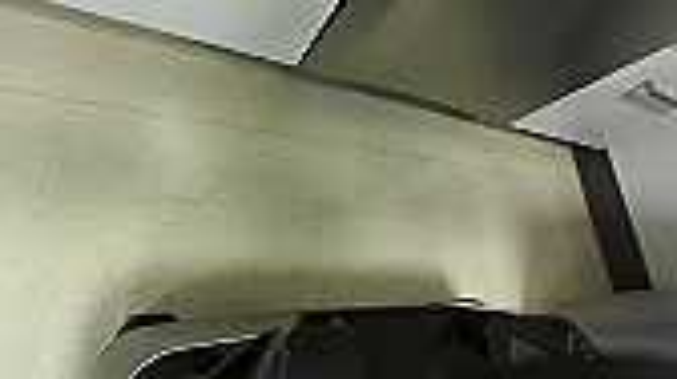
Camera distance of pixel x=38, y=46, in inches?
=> That's 23.2 in.
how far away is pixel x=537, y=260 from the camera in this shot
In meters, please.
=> The camera is 1.049 m from pixel x=537, y=260.
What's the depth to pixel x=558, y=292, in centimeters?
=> 104.7 cm or so.
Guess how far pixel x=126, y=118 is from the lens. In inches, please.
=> It's about 24.5 in away.
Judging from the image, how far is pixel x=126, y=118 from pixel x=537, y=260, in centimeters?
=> approx 107.6 cm
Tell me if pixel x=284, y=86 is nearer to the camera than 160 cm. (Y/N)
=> Y
